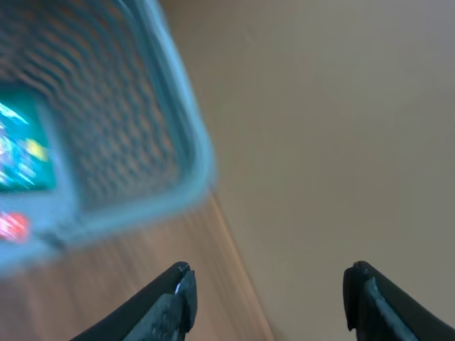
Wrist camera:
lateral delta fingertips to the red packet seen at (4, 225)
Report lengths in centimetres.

left 32.6

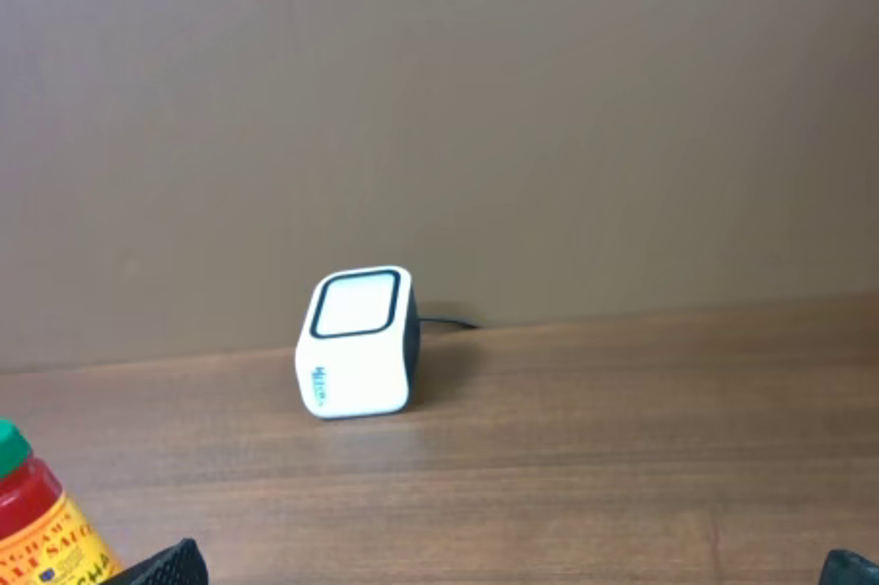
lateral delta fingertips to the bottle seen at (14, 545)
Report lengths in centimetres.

left 18.6

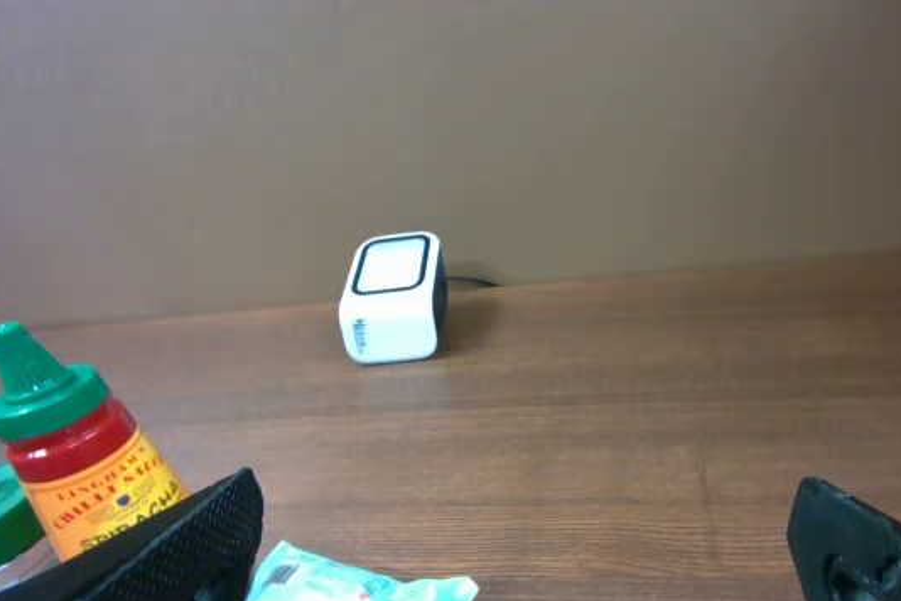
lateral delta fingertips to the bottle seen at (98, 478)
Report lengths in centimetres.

left 18.5

